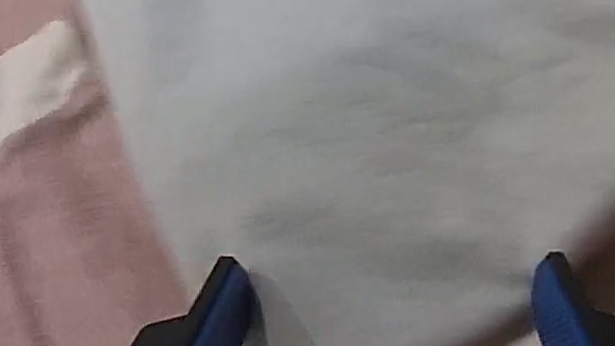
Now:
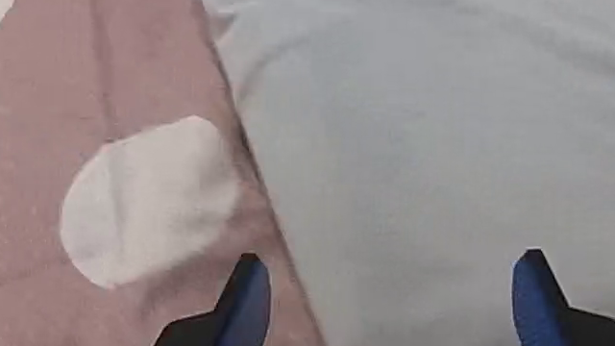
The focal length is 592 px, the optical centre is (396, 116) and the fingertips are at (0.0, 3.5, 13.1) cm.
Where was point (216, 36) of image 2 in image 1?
out of view
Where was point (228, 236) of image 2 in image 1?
[71, 101]
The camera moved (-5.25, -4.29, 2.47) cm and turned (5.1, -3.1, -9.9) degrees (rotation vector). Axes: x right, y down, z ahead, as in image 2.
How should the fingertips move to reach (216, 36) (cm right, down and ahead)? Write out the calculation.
Same point in image 1: out of view, so can't triangulate
Depth by eye: about 21.4 cm
Right of the camera: about -6.8 cm
Down from the camera: about -3.0 cm
Offset = (right, down, depth) - fingertips = (-6.8, -3.0, 21.4) - (0.0, 3.5, 13.1) = (-6.8, -6.5, 8.3) cm
Between the fingers? no
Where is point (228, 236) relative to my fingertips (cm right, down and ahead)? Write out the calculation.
Same point in image 1: (71, 101)
Lens distortion: too large to triangulate
Depth by eye: about 16.5 cm
Right of the camera: about -4.9 cm
Down from the camera: about 3.5 cm
Offset = (right, down, depth) - fingertips = (-4.9, 3.5, 16.5) - (0.0, 3.5, 13.1) = (-4.9, 0.0, 3.4) cm
Between the fingers? no
